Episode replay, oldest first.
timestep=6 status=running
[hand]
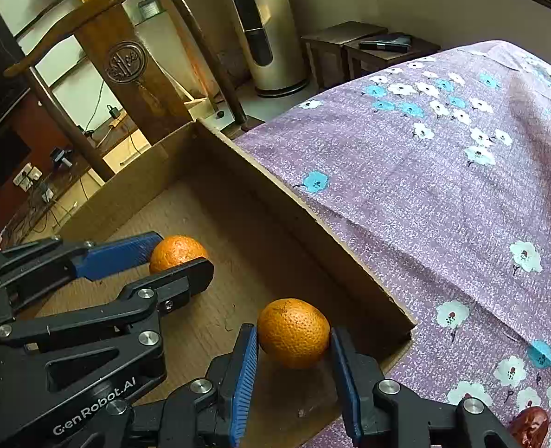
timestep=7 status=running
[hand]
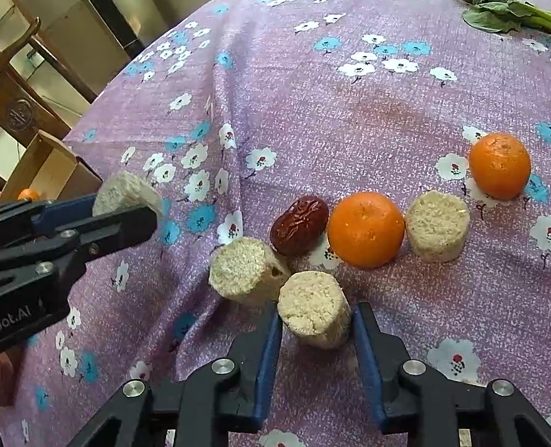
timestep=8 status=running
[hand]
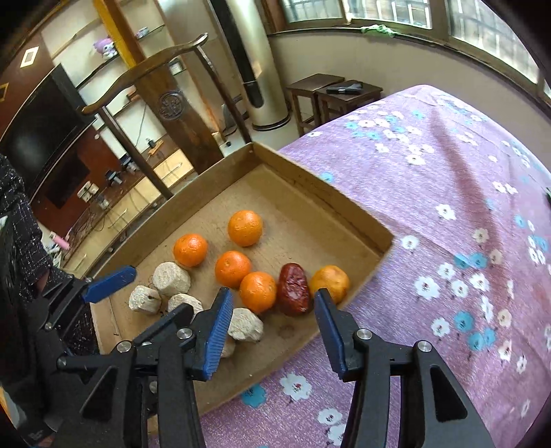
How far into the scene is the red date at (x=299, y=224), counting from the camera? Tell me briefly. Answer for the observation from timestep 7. About 0.136 meters from the camera.
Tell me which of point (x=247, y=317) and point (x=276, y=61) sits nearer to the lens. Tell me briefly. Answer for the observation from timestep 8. Going with point (x=247, y=317).
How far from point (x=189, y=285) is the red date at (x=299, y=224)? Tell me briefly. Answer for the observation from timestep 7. The distance is about 0.065 meters.
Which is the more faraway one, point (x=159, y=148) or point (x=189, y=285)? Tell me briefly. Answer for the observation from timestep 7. Point (x=159, y=148) is further.
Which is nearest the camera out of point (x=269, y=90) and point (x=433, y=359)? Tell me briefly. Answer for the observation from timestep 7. Should be point (x=433, y=359).
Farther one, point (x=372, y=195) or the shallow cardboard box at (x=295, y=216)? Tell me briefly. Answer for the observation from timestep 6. Point (x=372, y=195), I'd say.
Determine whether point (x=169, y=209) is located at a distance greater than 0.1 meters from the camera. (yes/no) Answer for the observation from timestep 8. yes
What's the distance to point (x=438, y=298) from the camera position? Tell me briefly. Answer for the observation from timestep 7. Approximately 0.114 meters.
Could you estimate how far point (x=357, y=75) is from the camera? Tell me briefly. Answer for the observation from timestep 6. Point (x=357, y=75) sits about 1.137 meters away.
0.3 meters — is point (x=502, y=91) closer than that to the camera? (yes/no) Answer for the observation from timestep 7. yes
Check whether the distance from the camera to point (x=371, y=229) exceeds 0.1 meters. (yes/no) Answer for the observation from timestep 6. yes
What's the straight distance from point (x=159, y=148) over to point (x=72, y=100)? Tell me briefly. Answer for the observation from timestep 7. It comes to 1.993 meters.
